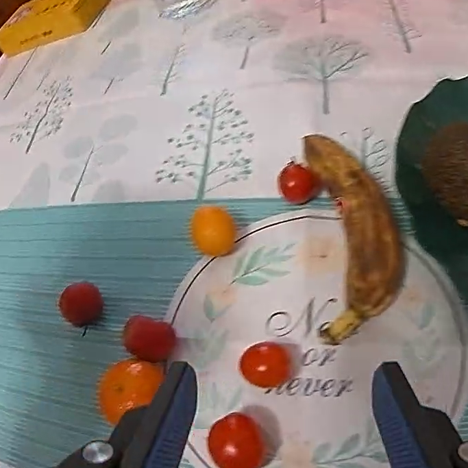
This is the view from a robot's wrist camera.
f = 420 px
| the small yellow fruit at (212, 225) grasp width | 3.1 centimeters |
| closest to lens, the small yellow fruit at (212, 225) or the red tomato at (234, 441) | the red tomato |
